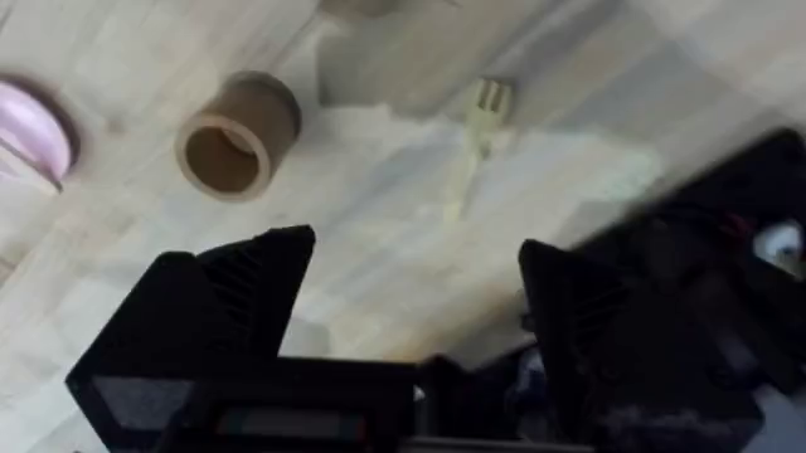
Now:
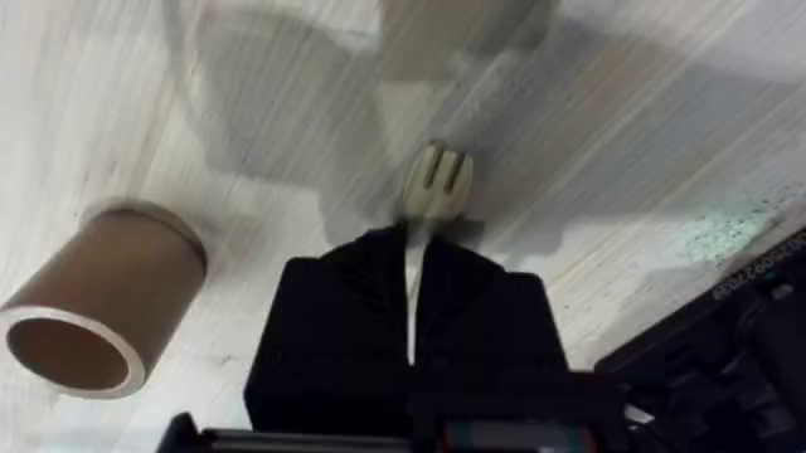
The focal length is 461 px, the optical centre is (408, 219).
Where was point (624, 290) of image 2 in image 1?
[564, 212]
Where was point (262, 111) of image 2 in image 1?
[379, 35]
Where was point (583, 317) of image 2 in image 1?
[535, 229]
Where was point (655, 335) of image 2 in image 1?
[577, 250]
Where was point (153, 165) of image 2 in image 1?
[293, 54]
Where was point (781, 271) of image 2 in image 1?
[658, 211]
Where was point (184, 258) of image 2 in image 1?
[289, 124]
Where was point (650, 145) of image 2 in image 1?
[599, 112]
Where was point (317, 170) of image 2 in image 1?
[399, 83]
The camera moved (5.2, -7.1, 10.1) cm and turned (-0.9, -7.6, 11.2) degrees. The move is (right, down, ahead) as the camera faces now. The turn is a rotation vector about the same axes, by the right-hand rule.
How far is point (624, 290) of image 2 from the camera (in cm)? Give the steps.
Same point in image 1: (564, 212)
Lens distortion: small
With the camera's turn undone = (564, 212) rotated by (0.9, 7.6, -11.2) degrees = (630, 166)
Parallax in y = 166 - 290 = -124 px
Pixels from centre = 166 - 219 = -53 px
Depth = (focal length · move down - pixels from centre · move ahead) / parallax = (461 · (-7.1) - (-53) · 10.1) / (-124) = (-3273.1 - (-535.3)) / (-124) = -2737.8 / (-124) = 22.1 cm
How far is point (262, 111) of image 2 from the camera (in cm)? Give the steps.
Same point in image 1: (379, 35)
Lens distortion: small
With the camera's turn undone = (379, 35) rotated by (0.9, 7.6, -11.2) degrees = (404, 31)
Parallax in x = 404 - 262 = 142 px
Pixels from centre = 404 - 408 = -4 px
Depth = (focal length · move right - pixels from centre · move ahead) / parallax = (461 · 5.2 - (-4) · 10.1) / 142 = (2397.2 - (-40.4)) / 142 = 2437.6 / 142 = 17.2 cm
